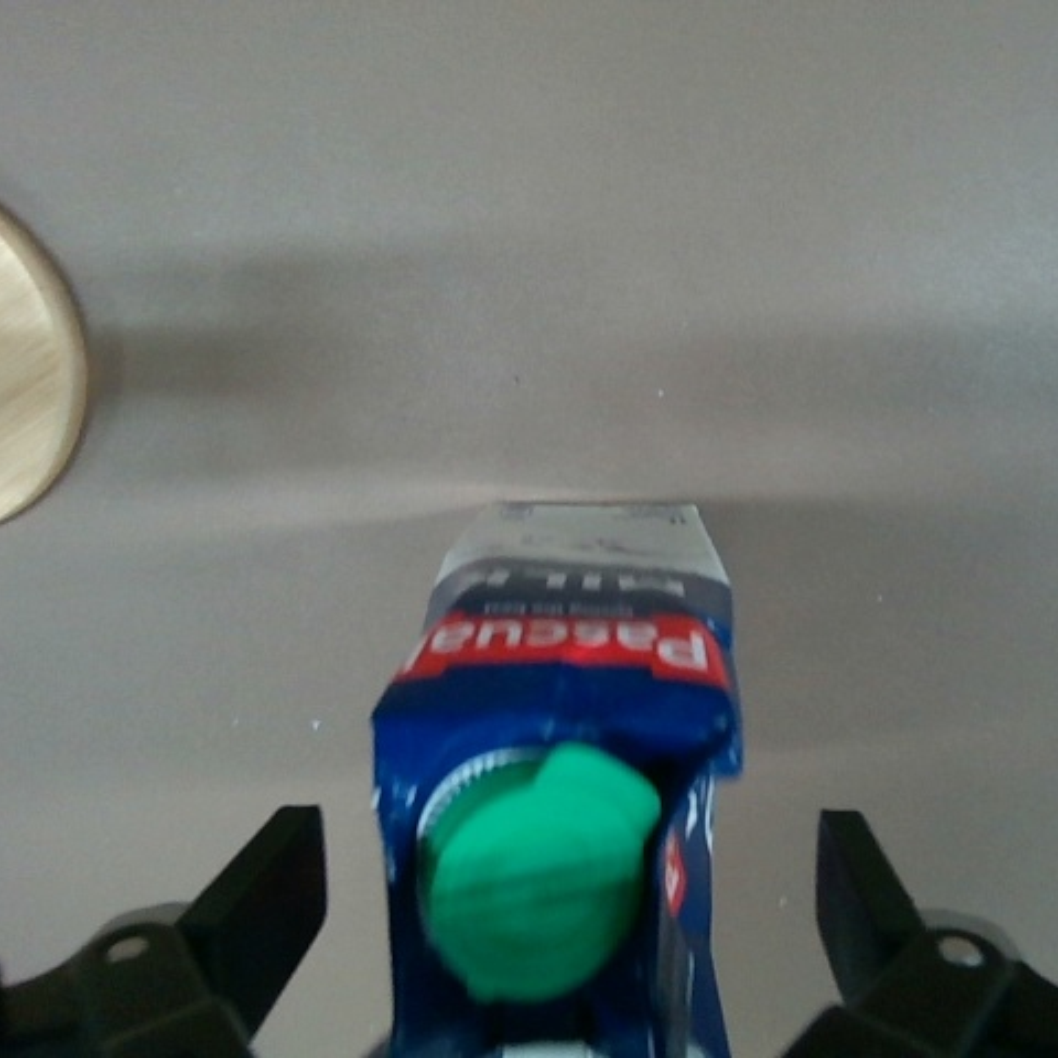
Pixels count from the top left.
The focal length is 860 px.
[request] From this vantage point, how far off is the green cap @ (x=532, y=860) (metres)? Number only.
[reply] 0.11
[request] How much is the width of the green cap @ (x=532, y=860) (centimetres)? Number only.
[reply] 4
